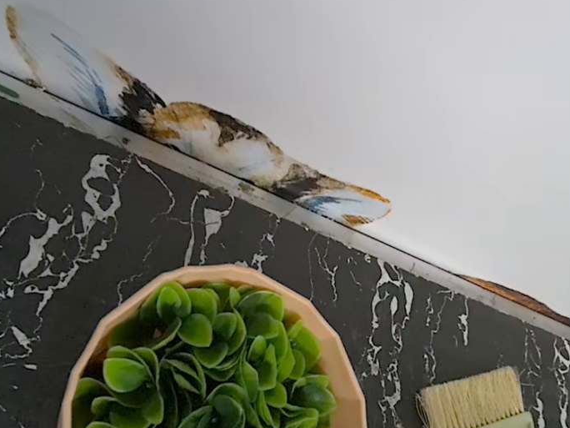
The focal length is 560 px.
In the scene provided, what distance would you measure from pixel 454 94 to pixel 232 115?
0.148 metres

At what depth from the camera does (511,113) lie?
0.358 meters

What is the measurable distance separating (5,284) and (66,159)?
0.280ft

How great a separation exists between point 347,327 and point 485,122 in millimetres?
167

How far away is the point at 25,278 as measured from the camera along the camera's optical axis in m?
0.329

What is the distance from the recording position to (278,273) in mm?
408

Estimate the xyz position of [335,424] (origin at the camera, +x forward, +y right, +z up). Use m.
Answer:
(0.265, 0.025, -0.098)

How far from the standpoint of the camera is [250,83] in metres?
0.372

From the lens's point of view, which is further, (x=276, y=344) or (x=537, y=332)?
(x=537, y=332)

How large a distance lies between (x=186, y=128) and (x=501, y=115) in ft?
0.706

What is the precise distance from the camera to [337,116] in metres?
0.386

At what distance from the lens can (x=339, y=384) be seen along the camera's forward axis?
26.7cm

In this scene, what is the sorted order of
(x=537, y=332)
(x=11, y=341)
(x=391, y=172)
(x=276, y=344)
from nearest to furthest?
(x=276, y=344), (x=11, y=341), (x=391, y=172), (x=537, y=332)

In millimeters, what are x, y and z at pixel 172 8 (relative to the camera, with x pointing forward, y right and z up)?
(337, -62, 105)

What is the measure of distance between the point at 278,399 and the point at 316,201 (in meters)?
0.241

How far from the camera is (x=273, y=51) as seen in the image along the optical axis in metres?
0.350

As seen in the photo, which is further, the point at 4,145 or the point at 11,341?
the point at 4,145

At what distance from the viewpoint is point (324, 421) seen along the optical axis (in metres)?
0.268

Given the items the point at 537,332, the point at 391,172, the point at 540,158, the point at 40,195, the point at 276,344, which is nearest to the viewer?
the point at 276,344

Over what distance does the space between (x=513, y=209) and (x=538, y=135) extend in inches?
3.22

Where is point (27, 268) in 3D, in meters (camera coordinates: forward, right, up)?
(0.332, -0.149, -0.031)

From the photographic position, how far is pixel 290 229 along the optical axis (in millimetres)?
430

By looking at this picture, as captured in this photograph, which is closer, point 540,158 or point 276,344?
point 276,344
